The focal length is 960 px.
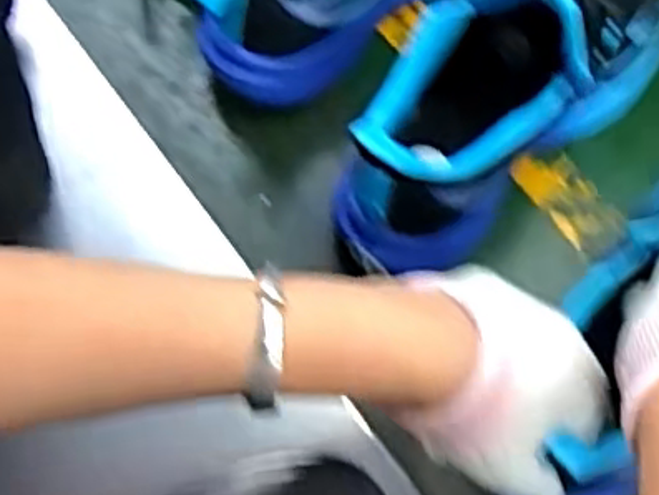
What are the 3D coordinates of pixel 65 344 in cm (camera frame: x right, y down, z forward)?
(-8.5, 3.2, 31.2)

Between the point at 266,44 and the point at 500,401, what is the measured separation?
27.6 centimetres

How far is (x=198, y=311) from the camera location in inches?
12.70

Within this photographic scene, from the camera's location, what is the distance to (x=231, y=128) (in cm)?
57.9

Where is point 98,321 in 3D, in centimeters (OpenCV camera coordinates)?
(-7.5, 2.4, 31.5)

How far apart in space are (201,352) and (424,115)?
0.739 feet

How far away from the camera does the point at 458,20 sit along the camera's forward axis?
471mm

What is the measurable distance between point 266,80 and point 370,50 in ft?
0.316

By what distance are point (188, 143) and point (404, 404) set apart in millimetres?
271

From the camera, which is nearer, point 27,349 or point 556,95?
point 27,349

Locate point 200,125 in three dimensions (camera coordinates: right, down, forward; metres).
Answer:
(-0.076, -0.072, 0.572)

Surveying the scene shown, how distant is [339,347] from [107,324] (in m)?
0.079

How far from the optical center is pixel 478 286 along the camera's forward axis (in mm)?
402

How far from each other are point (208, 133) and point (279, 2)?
0.341ft

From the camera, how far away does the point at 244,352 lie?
12.79 inches

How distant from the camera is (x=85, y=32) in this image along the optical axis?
1.928 feet

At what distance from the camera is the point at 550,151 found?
1.818ft

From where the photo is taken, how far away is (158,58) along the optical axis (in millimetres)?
590

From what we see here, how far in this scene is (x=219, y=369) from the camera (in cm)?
32.7
